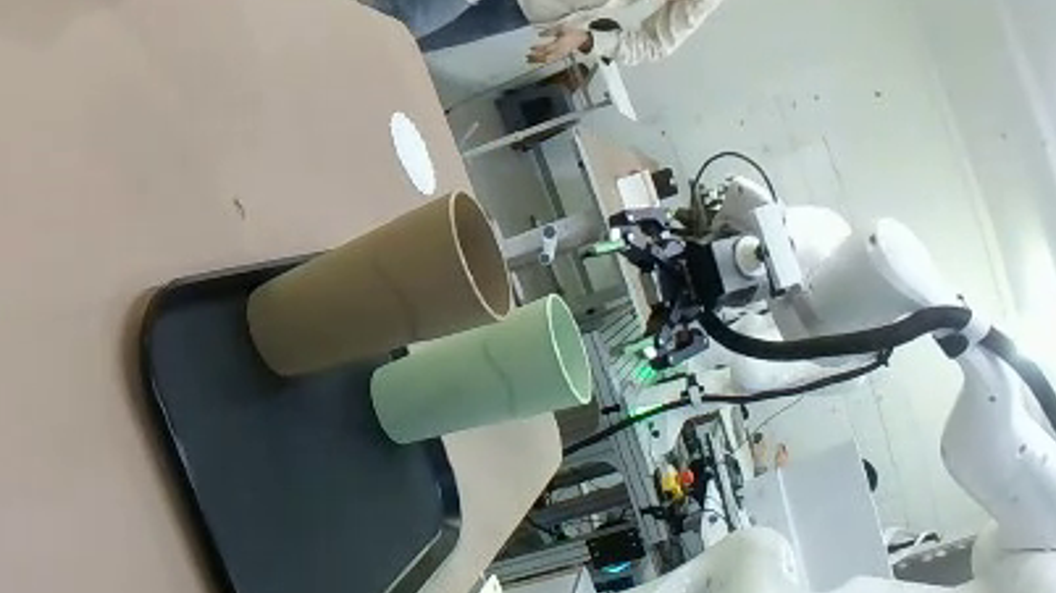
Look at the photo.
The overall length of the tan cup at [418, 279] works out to 6.8 inches.
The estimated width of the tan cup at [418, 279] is 2.8 inches.
